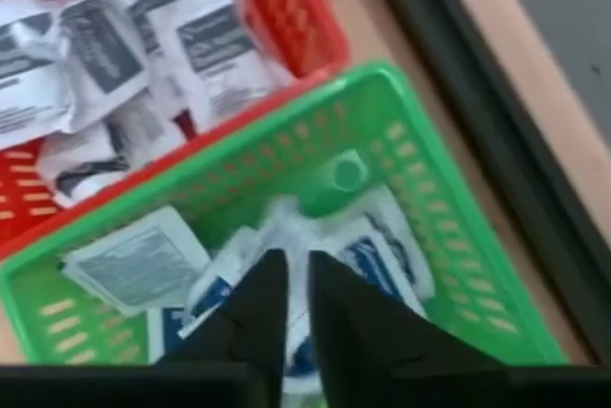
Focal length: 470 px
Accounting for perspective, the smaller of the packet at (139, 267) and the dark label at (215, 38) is the dark label.
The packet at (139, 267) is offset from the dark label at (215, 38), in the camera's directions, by 0.029 meters left, 0.093 meters down and 0.011 meters back.
